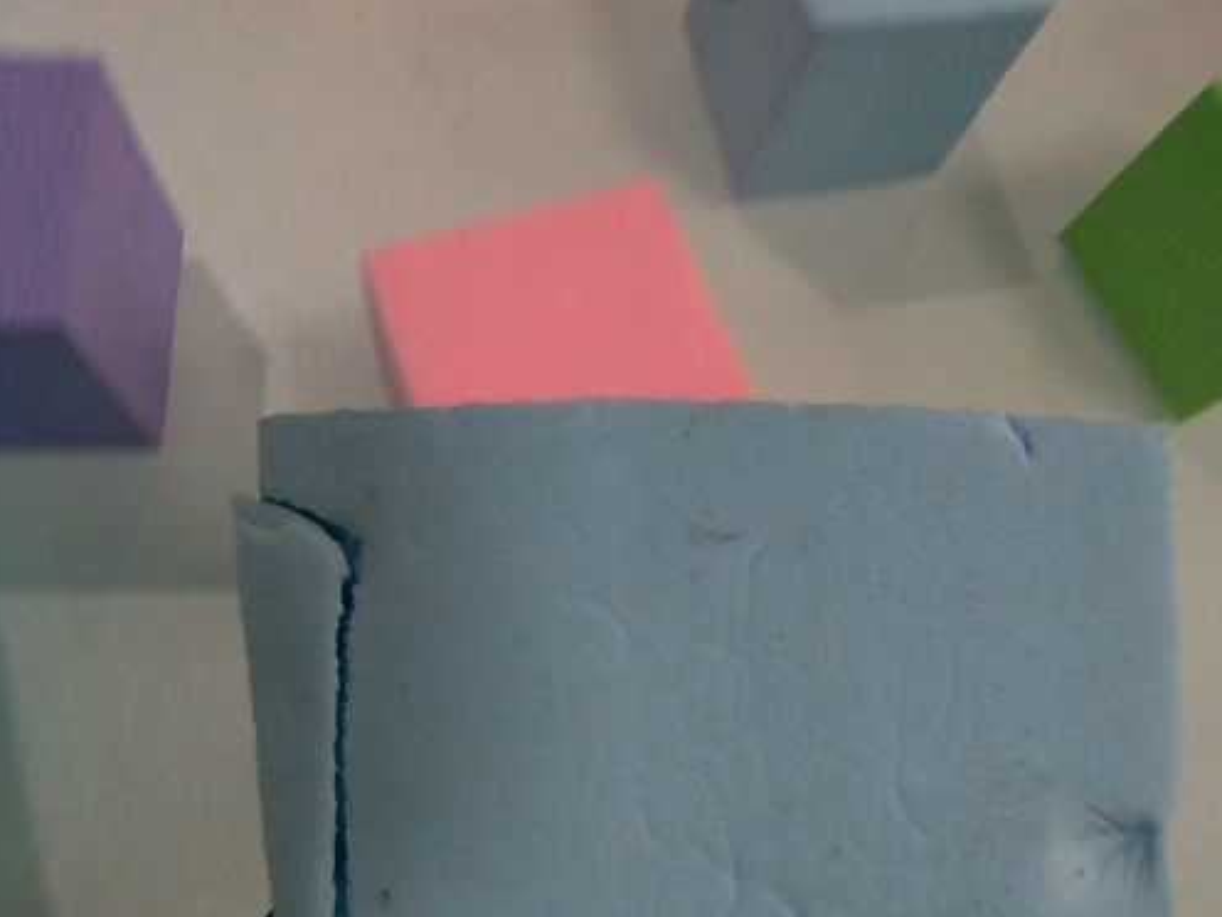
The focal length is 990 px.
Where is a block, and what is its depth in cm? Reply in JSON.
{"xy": [853, 35], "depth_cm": 20.7}
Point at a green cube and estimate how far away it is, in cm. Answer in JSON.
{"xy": [1198, 247], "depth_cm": 22.7}
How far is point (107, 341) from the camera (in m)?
0.190
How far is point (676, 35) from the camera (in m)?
0.279
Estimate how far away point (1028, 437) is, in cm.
6.3
